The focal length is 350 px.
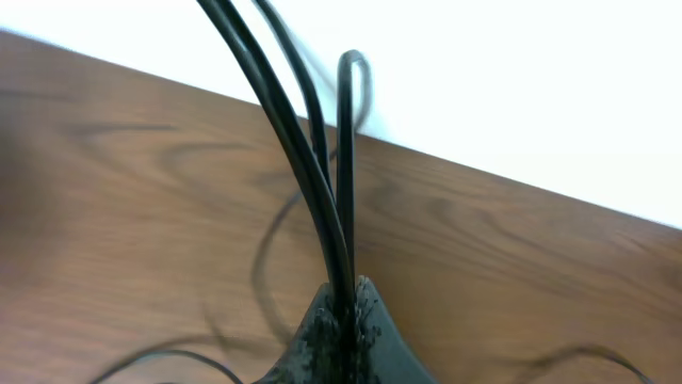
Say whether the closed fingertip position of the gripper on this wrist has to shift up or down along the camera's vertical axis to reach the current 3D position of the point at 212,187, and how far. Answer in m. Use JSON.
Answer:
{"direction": "up", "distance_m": 0.039}

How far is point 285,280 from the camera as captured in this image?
365 mm

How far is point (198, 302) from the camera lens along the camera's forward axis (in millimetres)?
333

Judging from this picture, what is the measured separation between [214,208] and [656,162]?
547 millimetres

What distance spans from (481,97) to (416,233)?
176 mm

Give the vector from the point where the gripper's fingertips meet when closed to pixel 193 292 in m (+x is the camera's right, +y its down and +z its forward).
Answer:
(-0.140, 0.065, 0.240)

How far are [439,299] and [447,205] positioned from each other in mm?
127

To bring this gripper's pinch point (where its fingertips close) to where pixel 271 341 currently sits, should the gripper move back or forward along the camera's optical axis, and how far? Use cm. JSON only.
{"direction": "forward", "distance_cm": 24.2}

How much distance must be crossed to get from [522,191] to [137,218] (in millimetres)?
511

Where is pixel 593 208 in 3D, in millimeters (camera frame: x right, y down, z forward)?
(408, 29, 548)

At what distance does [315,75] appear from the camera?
37.7cm

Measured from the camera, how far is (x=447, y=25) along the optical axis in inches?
12.17

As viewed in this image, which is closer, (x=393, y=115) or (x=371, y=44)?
(x=371, y=44)

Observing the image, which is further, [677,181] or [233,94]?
[677,181]

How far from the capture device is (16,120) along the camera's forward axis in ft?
1.161

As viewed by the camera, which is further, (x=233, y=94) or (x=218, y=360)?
(x=233, y=94)

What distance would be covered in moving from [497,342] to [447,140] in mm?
253

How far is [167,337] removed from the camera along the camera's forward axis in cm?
31.3

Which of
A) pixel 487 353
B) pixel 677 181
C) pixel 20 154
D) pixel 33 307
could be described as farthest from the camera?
pixel 677 181

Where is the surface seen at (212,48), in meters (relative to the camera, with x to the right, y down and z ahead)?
(-0.133, -0.151, 0.365)

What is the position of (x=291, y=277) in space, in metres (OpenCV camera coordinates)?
(-0.049, 0.093, 0.368)

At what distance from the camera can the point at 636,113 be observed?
37.1 centimetres

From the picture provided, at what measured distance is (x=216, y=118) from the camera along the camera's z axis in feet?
1.379

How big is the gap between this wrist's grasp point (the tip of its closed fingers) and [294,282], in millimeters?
283

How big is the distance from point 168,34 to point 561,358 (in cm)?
58.5

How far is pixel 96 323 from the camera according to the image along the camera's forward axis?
11.90 inches

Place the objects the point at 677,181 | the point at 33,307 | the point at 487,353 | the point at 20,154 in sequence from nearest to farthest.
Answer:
the point at 33,307 < the point at 20,154 < the point at 487,353 < the point at 677,181
